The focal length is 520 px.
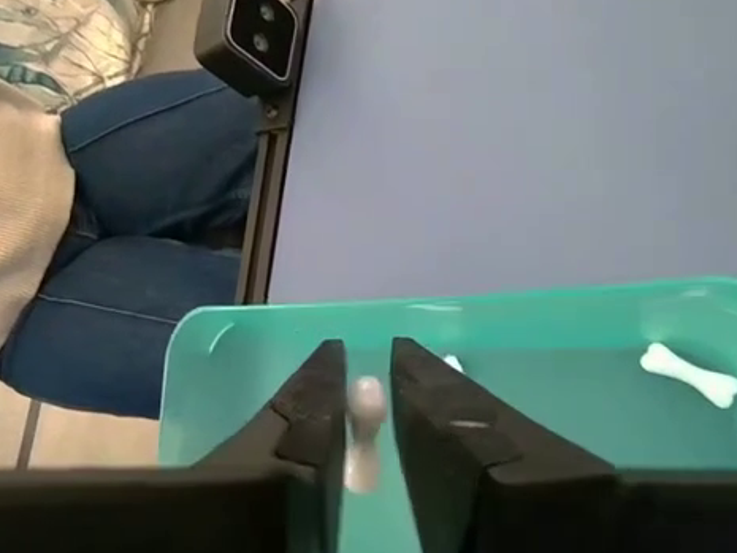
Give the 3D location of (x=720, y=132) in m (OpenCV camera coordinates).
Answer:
(0.117, -0.048, 0.183)

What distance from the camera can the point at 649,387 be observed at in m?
0.175

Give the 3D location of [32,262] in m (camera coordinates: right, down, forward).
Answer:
(-0.290, -0.012, 0.420)

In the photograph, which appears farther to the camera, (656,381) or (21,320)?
(21,320)

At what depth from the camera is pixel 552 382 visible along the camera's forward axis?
18.9 cm

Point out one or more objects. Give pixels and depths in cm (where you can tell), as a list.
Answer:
- teal container (512, 365): 19.7 cm
- seated person (8, 198): 40.1 cm
- white bone (688, 374): 16.8 cm
- small white bone-shaped trinket (365, 420)

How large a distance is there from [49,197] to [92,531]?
48.5 cm

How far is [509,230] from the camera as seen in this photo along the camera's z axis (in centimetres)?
21.1

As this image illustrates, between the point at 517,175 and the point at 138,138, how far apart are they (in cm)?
38.2

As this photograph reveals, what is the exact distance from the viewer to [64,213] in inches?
17.37

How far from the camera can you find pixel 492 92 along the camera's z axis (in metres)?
0.227

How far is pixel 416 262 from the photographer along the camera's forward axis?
227mm

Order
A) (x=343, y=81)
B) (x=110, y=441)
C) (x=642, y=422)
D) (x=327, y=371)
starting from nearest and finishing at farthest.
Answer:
(x=327, y=371) < (x=642, y=422) < (x=343, y=81) < (x=110, y=441)

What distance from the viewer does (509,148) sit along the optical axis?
21.8 centimetres

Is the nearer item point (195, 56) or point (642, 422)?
point (642, 422)

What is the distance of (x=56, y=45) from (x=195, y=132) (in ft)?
6.274

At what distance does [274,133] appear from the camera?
28.1 centimetres

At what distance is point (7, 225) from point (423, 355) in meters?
0.438
